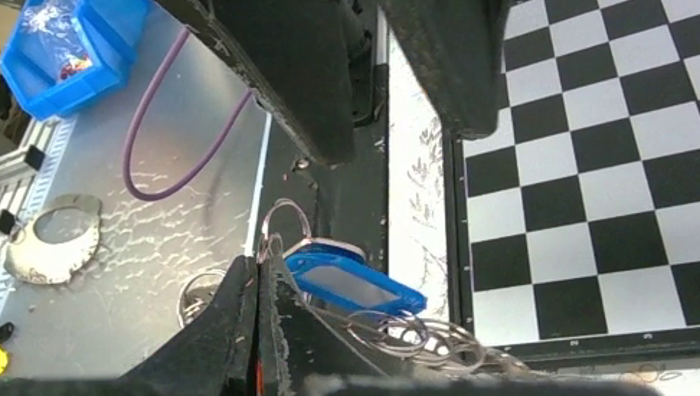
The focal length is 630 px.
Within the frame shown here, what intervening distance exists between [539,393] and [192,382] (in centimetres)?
4.9

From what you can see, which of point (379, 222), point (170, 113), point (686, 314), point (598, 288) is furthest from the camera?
point (170, 113)

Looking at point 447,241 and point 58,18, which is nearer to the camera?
point 447,241

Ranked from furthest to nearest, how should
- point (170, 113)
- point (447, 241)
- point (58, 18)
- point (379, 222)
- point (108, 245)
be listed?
point (58, 18)
point (170, 113)
point (108, 245)
point (379, 222)
point (447, 241)

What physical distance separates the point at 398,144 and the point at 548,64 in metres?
0.128

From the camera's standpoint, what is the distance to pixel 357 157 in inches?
21.26

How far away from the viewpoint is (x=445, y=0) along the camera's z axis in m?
0.148

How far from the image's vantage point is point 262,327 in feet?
0.315

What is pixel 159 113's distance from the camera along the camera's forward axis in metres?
0.731

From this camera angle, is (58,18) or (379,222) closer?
(379,222)

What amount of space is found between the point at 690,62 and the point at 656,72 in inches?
0.77

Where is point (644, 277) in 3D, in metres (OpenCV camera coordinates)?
(0.158, 0.043, 0.363)

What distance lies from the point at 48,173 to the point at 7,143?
195.3 centimetres

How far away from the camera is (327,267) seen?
16.7cm

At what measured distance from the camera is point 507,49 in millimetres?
501

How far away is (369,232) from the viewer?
489 mm

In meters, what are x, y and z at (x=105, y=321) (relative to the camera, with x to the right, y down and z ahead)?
(-0.232, 0.118, 0.569)

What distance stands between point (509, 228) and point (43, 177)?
2.056ft

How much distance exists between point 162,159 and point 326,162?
514 mm

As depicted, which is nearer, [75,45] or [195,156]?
[195,156]

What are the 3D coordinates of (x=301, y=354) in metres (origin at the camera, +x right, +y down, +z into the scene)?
(-0.007, 0.021, 0.084)

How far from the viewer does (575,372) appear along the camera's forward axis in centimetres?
35.9

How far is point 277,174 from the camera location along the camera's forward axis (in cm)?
56.8
